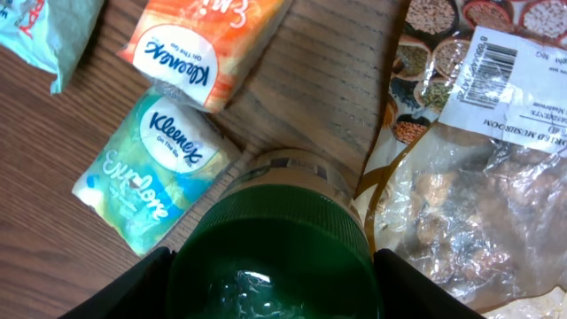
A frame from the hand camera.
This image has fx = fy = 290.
(1) If this photo were flipped upside down, would the teal packet at (168,153) appear below the green ribbed lid?
Solution: yes
(2) If this photo were mirrored side-to-side, on which side of centre would the teal packet at (168,153) be: right or left?
Solution: right
(3) Reading the photo as a north-up map, which of the teal packet at (168,153) or the green ribbed lid would you reach first when walking in from its southern edge?
Solution: the green ribbed lid
(4) Suppose the green ribbed lid and the teal packet at (168,153) were aligned directly in front of the lens, one behind the other. Which would hide the other, the green ribbed lid or the teal packet at (168,153)?
Solution: the green ribbed lid
(5) Sweeping the teal packet at (168,153) away from the green ribbed lid means moving it which way in the image, right or left?
Solution: left
